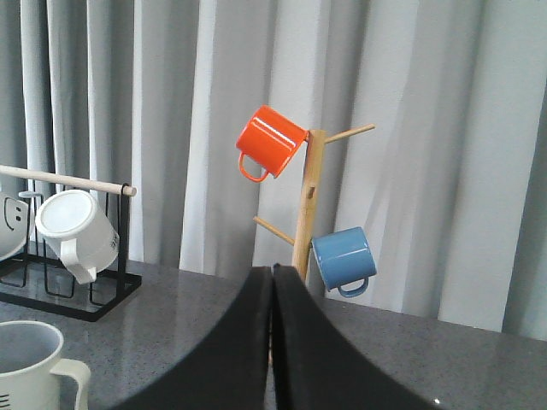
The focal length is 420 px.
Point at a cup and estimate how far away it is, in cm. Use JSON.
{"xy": [270, 138], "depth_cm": 50.8}
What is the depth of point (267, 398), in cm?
45.8
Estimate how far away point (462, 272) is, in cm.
66.0
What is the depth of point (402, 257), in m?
0.679
